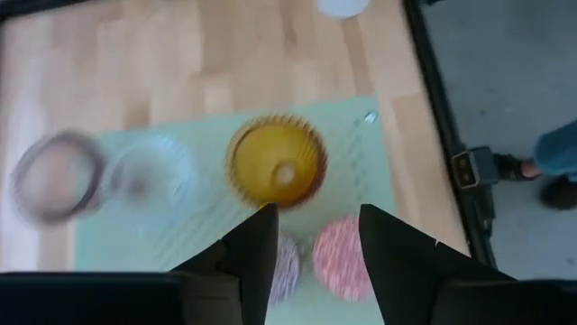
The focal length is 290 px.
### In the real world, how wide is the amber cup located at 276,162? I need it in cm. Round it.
7 centimeters

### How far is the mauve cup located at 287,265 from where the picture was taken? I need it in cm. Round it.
23 centimeters

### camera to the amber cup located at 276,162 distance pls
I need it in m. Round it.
0.19 meters

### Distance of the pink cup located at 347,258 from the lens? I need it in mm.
223 millimeters

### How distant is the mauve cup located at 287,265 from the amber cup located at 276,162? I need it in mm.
87 millimeters

